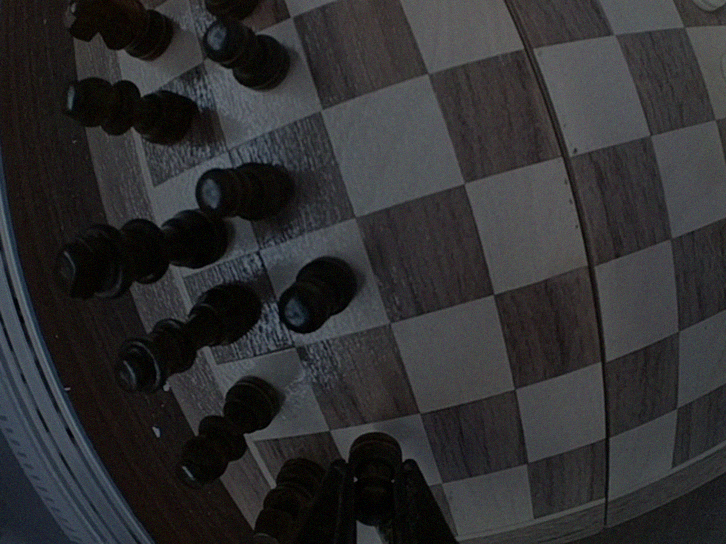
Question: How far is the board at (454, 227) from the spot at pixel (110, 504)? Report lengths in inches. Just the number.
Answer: 10.9

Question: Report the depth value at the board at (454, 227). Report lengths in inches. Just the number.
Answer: 3.9

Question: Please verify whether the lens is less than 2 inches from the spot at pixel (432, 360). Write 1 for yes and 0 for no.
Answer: 0

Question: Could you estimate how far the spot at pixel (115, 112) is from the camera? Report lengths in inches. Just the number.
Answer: 3.0

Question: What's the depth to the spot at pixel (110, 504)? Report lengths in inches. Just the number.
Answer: 7.3

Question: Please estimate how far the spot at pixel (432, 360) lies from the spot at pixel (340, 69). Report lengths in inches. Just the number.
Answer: 3.3

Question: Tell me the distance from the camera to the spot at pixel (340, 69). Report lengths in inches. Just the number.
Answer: 3.7

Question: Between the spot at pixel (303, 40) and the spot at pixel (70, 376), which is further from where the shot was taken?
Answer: spot at pixel (70, 376)

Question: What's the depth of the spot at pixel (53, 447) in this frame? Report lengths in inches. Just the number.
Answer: 7.2

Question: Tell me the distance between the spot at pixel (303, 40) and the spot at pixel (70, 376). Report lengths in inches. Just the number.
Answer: 8.1

